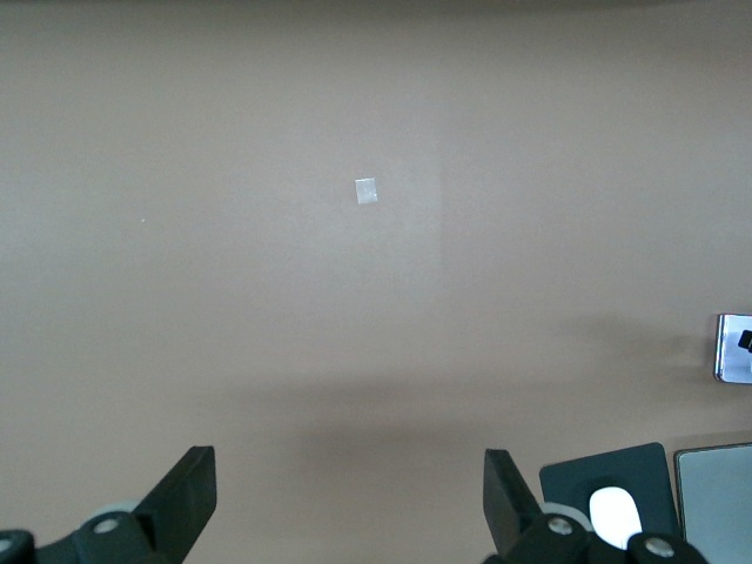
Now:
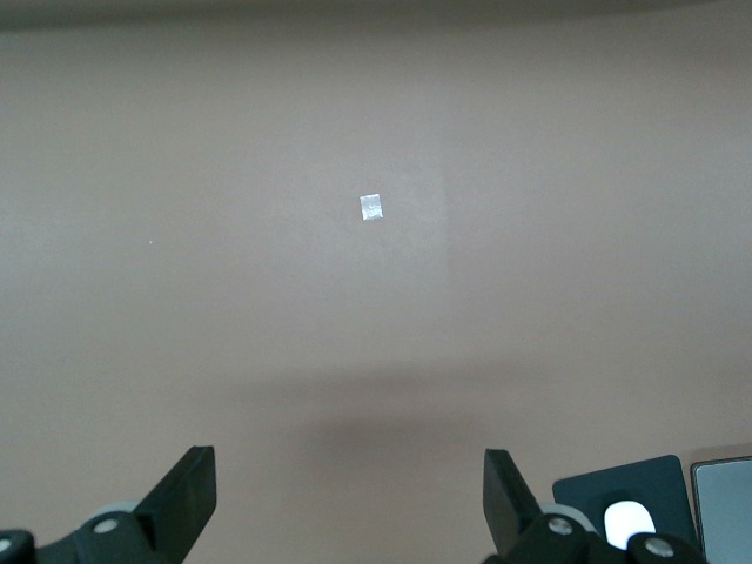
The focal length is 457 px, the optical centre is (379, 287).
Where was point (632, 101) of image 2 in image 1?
[625, 94]
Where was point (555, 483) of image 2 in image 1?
[542, 469]
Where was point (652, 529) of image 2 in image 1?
[636, 515]
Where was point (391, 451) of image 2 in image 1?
[381, 435]
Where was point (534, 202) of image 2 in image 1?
[527, 190]
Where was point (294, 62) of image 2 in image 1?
[292, 44]
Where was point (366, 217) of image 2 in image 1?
[360, 201]
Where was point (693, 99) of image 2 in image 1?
[684, 94]
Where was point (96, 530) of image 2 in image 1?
on the gripper
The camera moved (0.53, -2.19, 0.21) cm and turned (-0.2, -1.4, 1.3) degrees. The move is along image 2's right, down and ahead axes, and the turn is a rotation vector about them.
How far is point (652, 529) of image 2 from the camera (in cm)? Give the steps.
Match in image 1: (636, 515)
Lens distortion: small
Without the rotation = (636, 515) rotated by (0.2, 1.4, -1.3) degrees = (656, 510)
Parallax in y = 510 - 529 = -19 px
Pixels from centre = 510 - 287 = 223 px
Depth = (focal length × move down - pixels from centre × move ahead) / parallax = (457 × (-2.19) - 223 × 0.21) / (-19) = (-1000.83 - 46.83) / (-19) = -1047.66 / (-19) = 55.1 cm
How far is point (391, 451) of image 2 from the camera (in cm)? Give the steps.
Match in image 1: (381, 435)
Lens distortion: small
Without the rotation = (381, 435) rotated by (0.2, 1.4, -1.3) degrees = (395, 433)
Parallax in y = 433 - 451 = -18 px
Pixels from centre = 433 - 287 = 146 px
Depth = (focal length × move down - pixels from centre × move ahead) / parallax = (457 × (-2.19) - 146 × 0.21) / (-18) = (-1000.83 - 30.66) / (-18) = -1031.49 / (-18) = 57.3 cm
